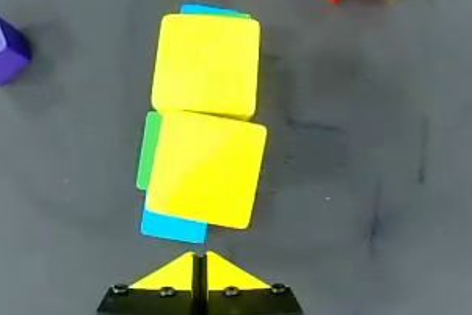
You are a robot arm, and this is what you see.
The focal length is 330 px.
Quick one: is the top yellow cube at [207, 52] under 1.9 centimeters wide? Yes or no?
Answer:
No.
Can you tell how far the top yellow cube at [207, 52] is from the camera (cm)? Tell me briefly.
Answer:
About 9.4 centimeters.
